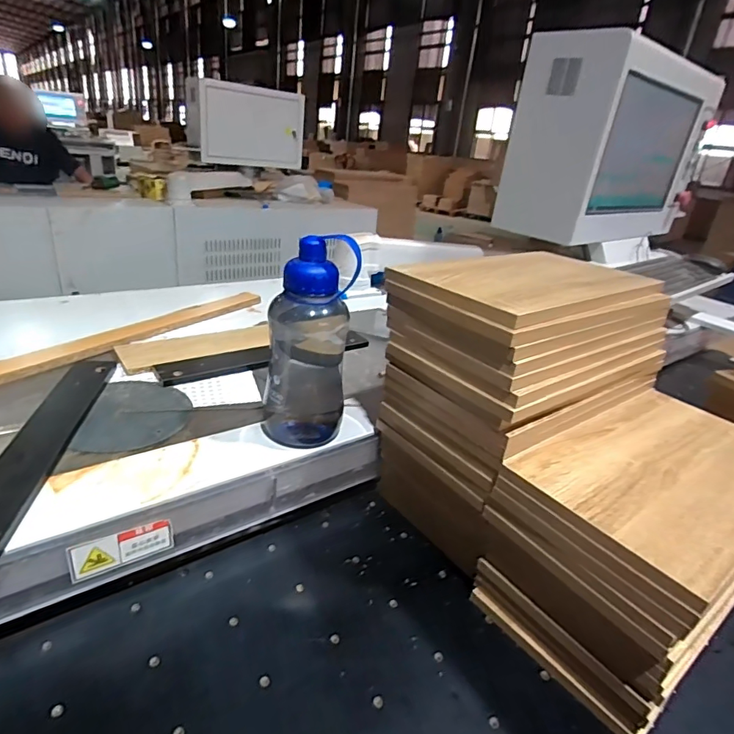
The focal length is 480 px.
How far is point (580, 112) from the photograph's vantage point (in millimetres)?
995

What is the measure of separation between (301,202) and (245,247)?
0.546 meters

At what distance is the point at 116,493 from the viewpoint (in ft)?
1.707

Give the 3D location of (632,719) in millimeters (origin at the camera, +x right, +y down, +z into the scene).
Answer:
(246, 327, 450)

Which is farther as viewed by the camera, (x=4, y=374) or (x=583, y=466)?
(x=4, y=374)

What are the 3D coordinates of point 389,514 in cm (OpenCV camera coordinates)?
(3.2, 21.5, 70.0)

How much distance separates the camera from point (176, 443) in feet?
2.024

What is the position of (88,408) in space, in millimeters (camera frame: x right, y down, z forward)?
(-381, 57, 647)

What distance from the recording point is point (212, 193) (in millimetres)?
2531

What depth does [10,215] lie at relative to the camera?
1825 millimetres

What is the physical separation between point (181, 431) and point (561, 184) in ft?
3.107

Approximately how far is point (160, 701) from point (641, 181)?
126.7 cm

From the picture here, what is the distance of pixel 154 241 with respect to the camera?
2.156m

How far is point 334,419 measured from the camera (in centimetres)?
64.4

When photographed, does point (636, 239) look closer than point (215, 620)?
No

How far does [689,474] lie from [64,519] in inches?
25.83

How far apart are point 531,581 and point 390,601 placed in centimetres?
16.2

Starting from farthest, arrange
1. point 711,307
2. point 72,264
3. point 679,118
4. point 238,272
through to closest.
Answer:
point 238,272, point 72,264, point 711,307, point 679,118

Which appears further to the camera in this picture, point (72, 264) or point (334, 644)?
point (72, 264)

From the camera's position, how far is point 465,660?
1.682 feet

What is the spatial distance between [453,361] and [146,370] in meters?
0.499

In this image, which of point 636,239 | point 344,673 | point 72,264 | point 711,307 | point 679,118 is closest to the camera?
point 344,673

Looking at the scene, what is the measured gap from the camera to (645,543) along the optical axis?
16.52 inches
